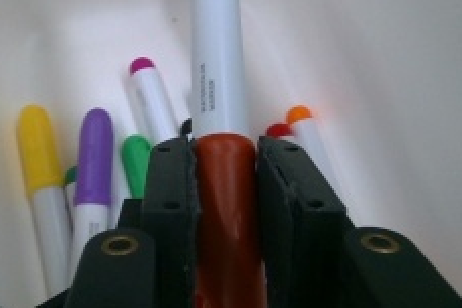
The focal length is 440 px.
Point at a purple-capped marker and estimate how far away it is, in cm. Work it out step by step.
Location: (92, 201)
Endpoints: (76, 193), (110, 195)
Size in the image = √((110 − 76)² + (195 − 193)²) = 34 px
Real size ≈ 1.5 cm
Depth = focal length × real size ÷ size in the image = 440 × 1.5 ÷ 34 = 19.4 cm
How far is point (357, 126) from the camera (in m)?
0.23
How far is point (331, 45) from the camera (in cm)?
22.8
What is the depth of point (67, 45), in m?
0.25
